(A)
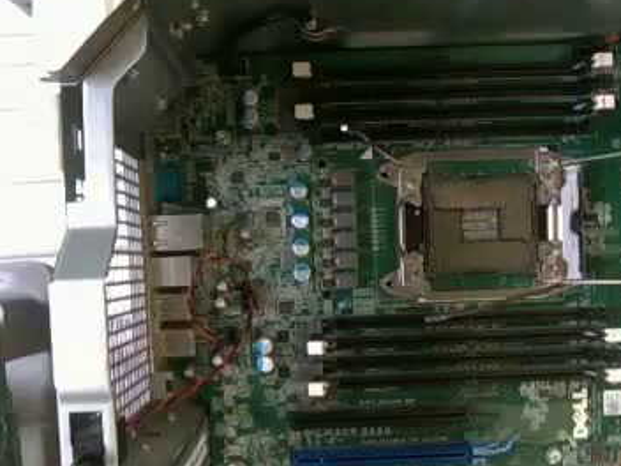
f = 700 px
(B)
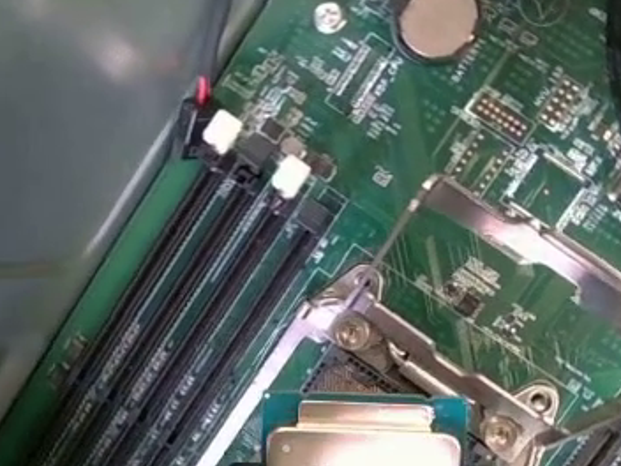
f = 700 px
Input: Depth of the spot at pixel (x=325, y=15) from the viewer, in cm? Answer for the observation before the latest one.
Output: I'd say 33 centimetres.
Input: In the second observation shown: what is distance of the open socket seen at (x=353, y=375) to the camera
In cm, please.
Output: Depth: 18 centimetres.
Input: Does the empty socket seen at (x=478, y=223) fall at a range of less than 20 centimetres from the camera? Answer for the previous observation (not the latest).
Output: no
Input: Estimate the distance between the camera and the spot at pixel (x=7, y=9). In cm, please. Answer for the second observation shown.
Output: It's 10 centimetres away.
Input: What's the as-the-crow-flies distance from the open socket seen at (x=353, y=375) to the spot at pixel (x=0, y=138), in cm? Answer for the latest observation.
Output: About 11 centimetres.
